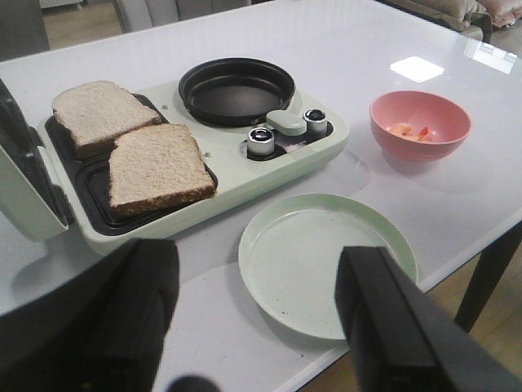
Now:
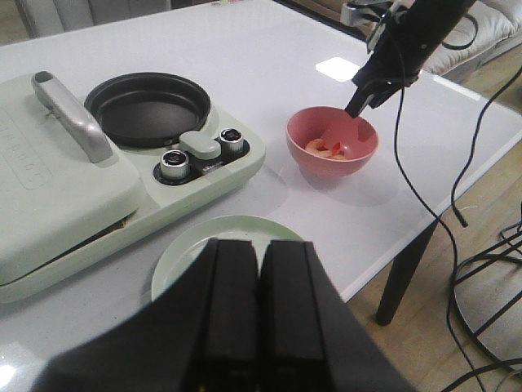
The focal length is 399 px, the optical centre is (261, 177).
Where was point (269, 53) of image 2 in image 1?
[350, 42]
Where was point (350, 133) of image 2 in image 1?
[439, 118]
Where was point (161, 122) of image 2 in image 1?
[246, 104]
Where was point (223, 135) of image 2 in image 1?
[308, 115]
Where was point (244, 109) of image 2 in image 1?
[325, 95]
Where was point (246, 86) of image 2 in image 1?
[327, 74]
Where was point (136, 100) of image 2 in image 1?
[224, 83]
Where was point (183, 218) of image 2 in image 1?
[266, 195]
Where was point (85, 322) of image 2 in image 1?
hidden
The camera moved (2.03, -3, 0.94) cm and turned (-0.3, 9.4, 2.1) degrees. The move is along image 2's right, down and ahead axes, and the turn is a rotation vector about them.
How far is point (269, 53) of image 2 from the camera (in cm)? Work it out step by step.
In image 1: (350, 42)
Lens distortion: small
With the camera's turn undone = (350, 42) rotated by (0.3, -9.4, -2.1) degrees = (278, 41)
Parallax in y = 41 - 53 = -12 px
Pixels from centre = 41 - 177 = -136 px
Depth = (focal length · move down - pixels from centre · move ahead) / parallax = (399 · (-3) - (-136) · 0.94) / (-12) = (-1197 - (-127.84)) / (-12) = -1069.16 / (-12) = 89.1 cm
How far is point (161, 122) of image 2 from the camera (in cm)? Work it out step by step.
In image 1: (246, 104)
Lens distortion: small
With the camera's turn undone = (246, 104) rotated by (0.3, -9.4, -2.1) degrees = (177, 102)
Parallax in y = 102 - 122 = -20 px
Pixels from centre = 102 - 177 = -75 px
Depth = (focal length · move down - pixels from centre · move ahead) / parallax = (399 · (-3) - (-75) · 0.94) / (-20) = (-1197 - (-70.5)) / (-20) = -1126.5 / (-20) = 56.3 cm
